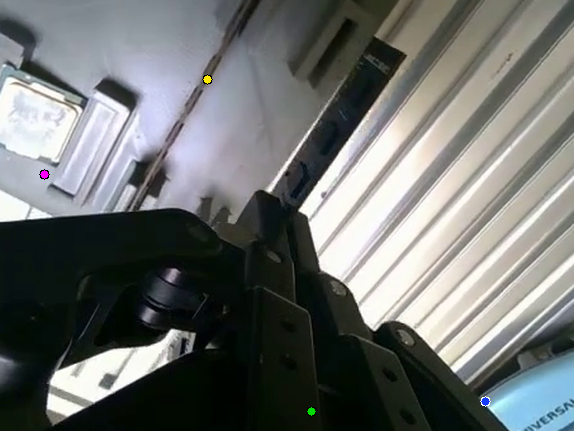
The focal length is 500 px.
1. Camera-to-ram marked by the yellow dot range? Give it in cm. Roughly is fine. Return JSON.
{"value_cm": 22}
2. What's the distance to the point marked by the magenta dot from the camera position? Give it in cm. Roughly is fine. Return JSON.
{"value_cm": 23}
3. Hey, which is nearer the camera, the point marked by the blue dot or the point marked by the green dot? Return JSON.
{"value": "point marked by the green dot"}
